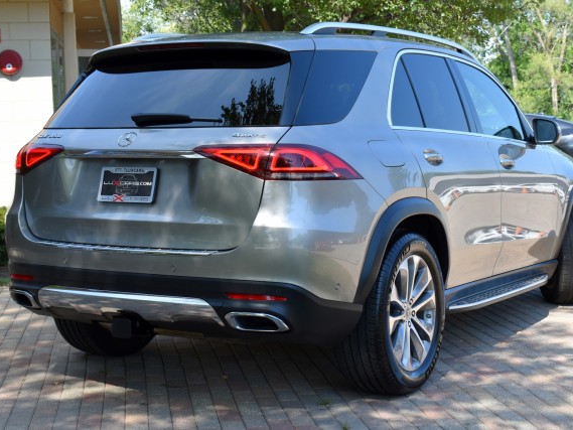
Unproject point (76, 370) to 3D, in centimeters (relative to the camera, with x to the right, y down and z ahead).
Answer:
(-124, 91, 561)

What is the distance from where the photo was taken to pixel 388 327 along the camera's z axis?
474cm

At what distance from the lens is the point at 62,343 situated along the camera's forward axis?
6.31 m

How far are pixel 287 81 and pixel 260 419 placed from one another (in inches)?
64.5

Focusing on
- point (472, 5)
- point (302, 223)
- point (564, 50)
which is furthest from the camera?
point (564, 50)

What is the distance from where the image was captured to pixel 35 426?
4.56 metres

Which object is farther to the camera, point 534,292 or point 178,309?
point 534,292

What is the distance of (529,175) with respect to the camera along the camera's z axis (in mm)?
6475

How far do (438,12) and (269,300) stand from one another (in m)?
13.2

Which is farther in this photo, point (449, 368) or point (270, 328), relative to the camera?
point (449, 368)

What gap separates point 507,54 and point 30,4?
63318mm

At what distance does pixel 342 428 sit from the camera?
176 inches

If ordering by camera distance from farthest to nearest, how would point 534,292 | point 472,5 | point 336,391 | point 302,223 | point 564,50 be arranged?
point 564,50 → point 472,5 → point 534,292 → point 336,391 → point 302,223

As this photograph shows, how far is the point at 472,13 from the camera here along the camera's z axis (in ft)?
56.6

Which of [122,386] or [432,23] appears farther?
[432,23]

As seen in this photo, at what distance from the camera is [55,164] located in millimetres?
4762

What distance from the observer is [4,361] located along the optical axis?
5851 mm

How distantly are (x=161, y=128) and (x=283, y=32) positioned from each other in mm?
1048

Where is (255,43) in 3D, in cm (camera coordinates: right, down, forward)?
(-15, -83, 461)

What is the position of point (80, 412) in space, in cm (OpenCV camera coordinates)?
(-103, 98, 476)

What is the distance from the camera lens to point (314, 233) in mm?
4241

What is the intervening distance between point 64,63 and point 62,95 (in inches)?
23.4

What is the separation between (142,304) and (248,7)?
52.8 feet
